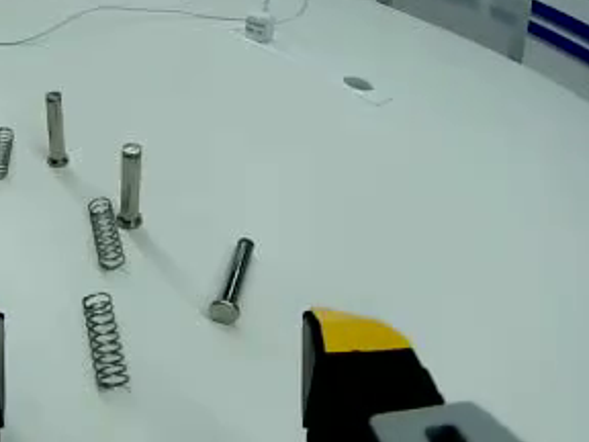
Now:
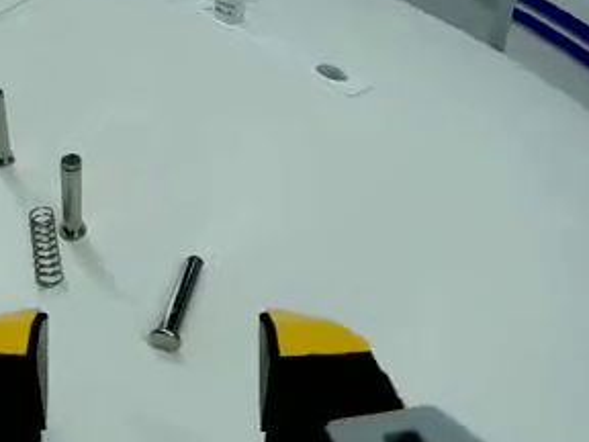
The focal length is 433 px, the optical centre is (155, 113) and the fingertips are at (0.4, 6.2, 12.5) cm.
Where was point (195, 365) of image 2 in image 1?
[249, 338]
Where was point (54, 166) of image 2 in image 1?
[114, 159]
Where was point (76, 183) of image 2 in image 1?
[137, 170]
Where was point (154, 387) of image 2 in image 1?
[209, 361]
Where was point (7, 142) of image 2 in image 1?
[62, 143]
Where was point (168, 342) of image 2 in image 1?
[227, 314]
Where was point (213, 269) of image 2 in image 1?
[263, 251]
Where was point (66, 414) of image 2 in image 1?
[130, 385]
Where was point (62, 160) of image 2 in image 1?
[122, 150]
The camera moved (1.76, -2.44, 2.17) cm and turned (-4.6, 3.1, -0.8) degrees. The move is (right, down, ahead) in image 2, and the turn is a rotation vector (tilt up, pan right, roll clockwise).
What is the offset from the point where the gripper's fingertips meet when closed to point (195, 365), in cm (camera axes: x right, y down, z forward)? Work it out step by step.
In image 1: (249, 338)
Lens distortion: too large to triangulate
Estimated depth ≈ 19.0 cm
Right of the camera ≈ 2.0 cm
Down from the camera ≈ 12.6 cm
Offset = (right, down, depth) - fingertips = (2.0, 12.6, 19.0) - (0.4, 6.2, 12.5) = (1.6, 6.4, 6.5) cm
Between the fingers? no
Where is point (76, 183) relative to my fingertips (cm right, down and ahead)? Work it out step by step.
In image 1: (137, 170)
Lens distortion: small
Without the rotation = (137, 170) rotated by (4.6, -3.1, 0.8) degrees = (113, 135)
Disparity in y = 135 - 183 = -48 px
Pixels from centre = 135 - 113 = 22 px
Depth = (focal length × move down - pixels from centre × move ahead) / disparity = (433 × (-2.44) - 22 × 2.17) / (-48) = (-1056.52 - 47.74) / (-48) = -1104.26 / (-48) = 23.0 cm
Right of the camera = (x - centre x) × depth / focal length = (76 - 155) × 23.0 / 433 = -4.2 cm
Down from the camera = (y - centre y) × depth / focal length = (183 - 113) × 23.0 / 433 = 3.7 cm
Offset = (right, down, depth) - fingertips = (-4.2, 3.7, 23.0) - (0.4, 6.2, 12.5) = (-4.6, -2.5, 10.5) cm
Between the fingers? no
